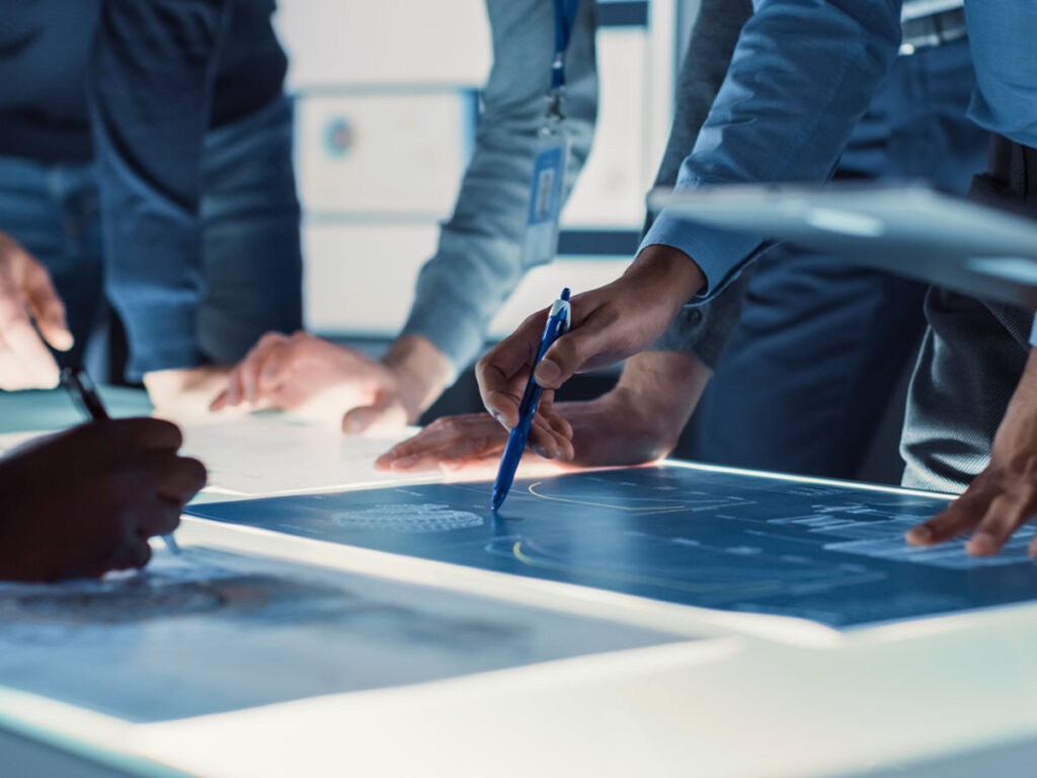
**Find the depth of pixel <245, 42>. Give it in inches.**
72.5 inches.

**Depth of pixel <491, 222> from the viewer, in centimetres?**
155.4 centimetres.

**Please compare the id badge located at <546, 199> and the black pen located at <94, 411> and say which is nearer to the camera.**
The black pen.

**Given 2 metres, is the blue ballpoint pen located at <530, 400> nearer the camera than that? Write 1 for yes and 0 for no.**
1

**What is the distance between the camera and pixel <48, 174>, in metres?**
1.763 metres.

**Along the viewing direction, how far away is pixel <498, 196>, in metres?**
1.558 metres.

